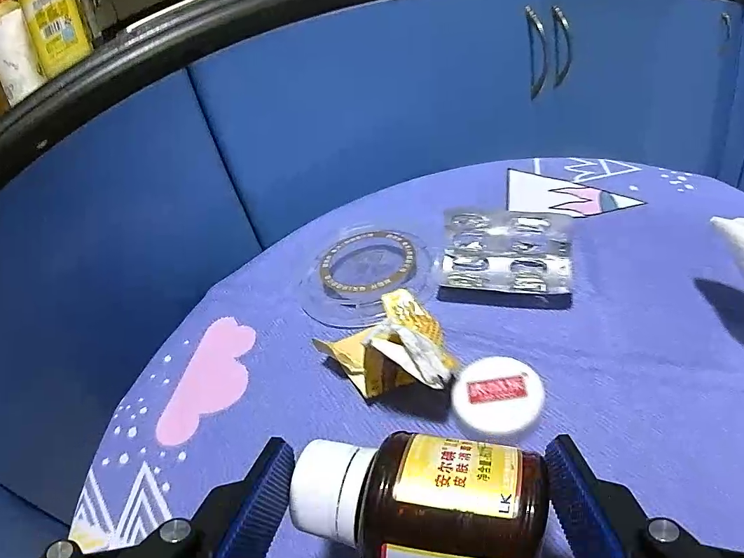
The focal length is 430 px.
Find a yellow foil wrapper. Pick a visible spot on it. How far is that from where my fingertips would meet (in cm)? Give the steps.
Where the fingertips would meet: pixel (418, 453), depth ≈ 13.1 cm
Yellow foil wrapper: pixel (375, 359), depth ≈ 17.5 cm
Forward = object depth − fingertip depth = 17.5 − 13.1 = 4.4 cm
Right of the fingertips ≈ -1.7 cm
Down from the fingertips ≈ -2.7 cm
Total distance = √(forward² + right² + down²) = √(4.4² + (-1.7)² + (-2.7)²) = 5.4 cm
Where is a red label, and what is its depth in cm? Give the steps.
Location: (504, 388)
Edges: (468, 393), (525, 385)
Size in pixels = √((525 − 468)² + (393 − 385)²) = 58 px
Real size ≈ 2.4 cm
Distance = focal length × real size / size in pixels = 430 × 2.4 / 58 = 17.8 cm
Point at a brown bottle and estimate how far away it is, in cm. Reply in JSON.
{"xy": [429, 511], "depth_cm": 9.7}
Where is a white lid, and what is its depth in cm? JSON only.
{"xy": [328, 477], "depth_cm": 10.9}
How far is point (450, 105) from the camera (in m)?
0.377
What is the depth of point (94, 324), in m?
0.274
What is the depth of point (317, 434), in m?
0.188
